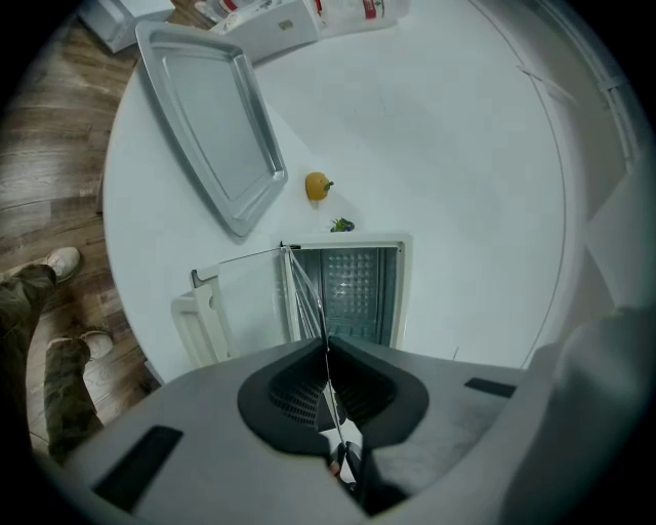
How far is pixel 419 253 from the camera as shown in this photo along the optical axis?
1.832 feet

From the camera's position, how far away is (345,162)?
544 millimetres

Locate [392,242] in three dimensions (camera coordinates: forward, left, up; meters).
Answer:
(0.259, -0.115, 0.035)

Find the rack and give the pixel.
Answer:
[306, 298]

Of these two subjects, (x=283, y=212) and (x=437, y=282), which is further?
(x=437, y=282)

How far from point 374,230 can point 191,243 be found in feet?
1.85

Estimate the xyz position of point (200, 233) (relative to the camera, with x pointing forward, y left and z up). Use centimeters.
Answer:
(15.4, 15.1, 3.5)

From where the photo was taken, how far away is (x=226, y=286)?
194 millimetres

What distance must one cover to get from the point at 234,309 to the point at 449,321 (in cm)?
82.9

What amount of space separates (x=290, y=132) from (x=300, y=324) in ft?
1.73

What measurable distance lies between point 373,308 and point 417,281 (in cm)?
22.5

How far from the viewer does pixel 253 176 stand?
9.53 inches

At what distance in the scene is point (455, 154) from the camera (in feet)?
1.41

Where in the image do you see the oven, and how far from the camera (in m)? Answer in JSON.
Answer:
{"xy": [353, 291], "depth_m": 0.553}

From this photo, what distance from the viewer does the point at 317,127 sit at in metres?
0.53

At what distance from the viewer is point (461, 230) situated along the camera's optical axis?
0.50 meters

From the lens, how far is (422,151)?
0.47m

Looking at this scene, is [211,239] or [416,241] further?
[416,241]
